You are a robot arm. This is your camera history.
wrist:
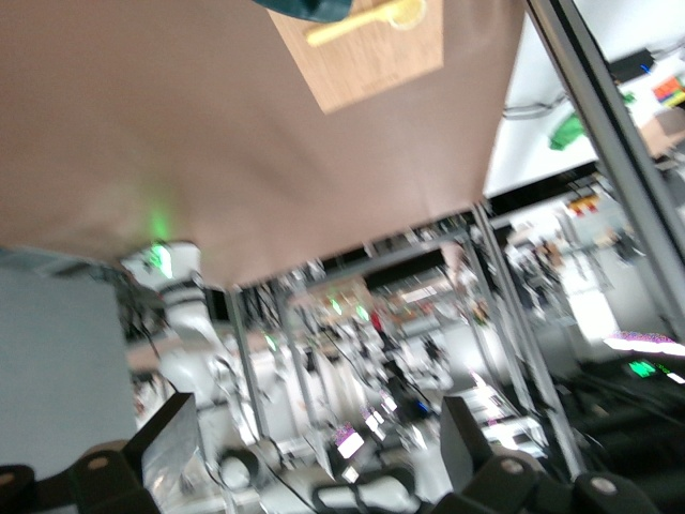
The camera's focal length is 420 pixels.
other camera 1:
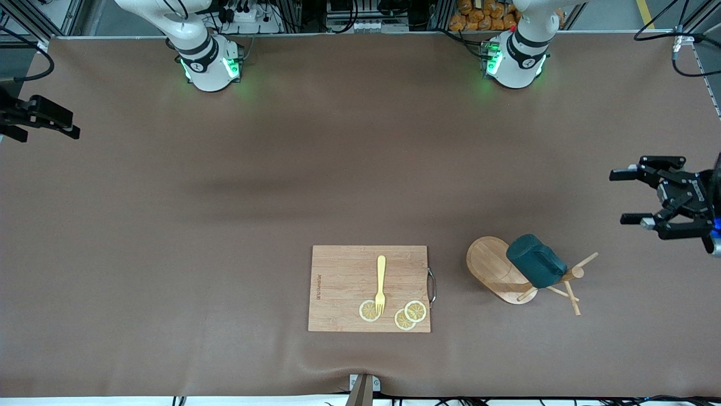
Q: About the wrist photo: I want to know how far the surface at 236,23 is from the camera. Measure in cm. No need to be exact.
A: Estimated at 56 cm.
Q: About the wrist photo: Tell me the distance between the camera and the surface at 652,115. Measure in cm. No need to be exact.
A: The surface at 652,115 sits about 135 cm away.
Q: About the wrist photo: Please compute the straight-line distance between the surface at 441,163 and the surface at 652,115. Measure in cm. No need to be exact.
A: It comes to 75 cm.
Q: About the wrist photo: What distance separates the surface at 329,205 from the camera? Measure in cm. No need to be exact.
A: Looks like 129 cm.
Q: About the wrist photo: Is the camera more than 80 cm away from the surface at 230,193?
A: Yes.
